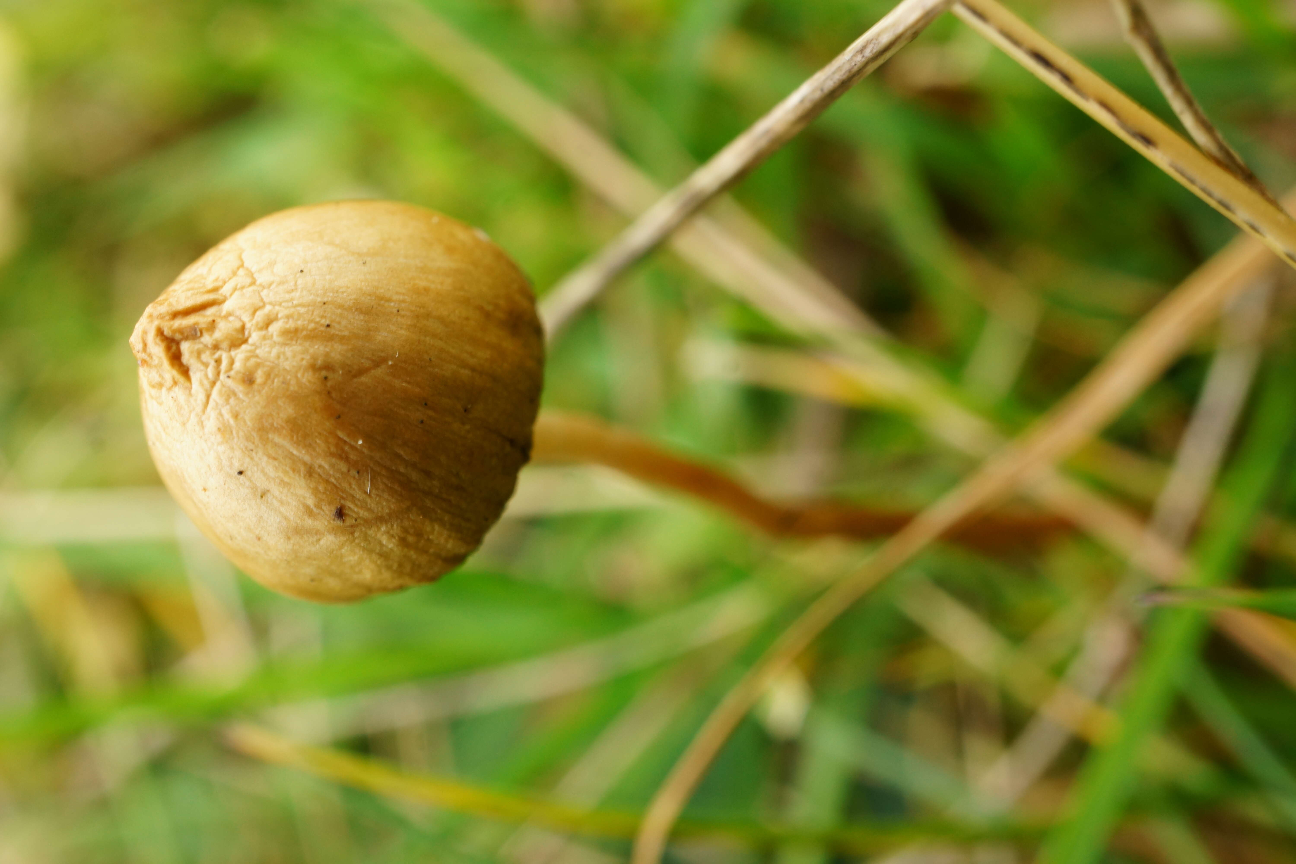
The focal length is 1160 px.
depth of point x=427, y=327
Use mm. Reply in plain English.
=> Along the camera's viewing axis, point x=427, y=327 is 42 millimetres out.
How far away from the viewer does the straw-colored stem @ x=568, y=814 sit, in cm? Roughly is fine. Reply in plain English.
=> The distance between the lens and the straw-colored stem @ x=568, y=814 is 6 centimetres.
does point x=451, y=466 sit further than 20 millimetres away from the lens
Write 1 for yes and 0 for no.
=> 1
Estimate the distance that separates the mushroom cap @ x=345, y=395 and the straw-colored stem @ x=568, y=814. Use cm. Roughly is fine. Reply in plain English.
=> Measured point to point, the mushroom cap @ x=345, y=395 and the straw-colored stem @ x=568, y=814 are 3 centimetres apart.
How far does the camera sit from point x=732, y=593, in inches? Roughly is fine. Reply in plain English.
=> Point x=732, y=593 is at a depth of 3 inches.
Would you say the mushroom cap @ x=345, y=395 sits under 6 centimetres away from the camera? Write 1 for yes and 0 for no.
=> 1
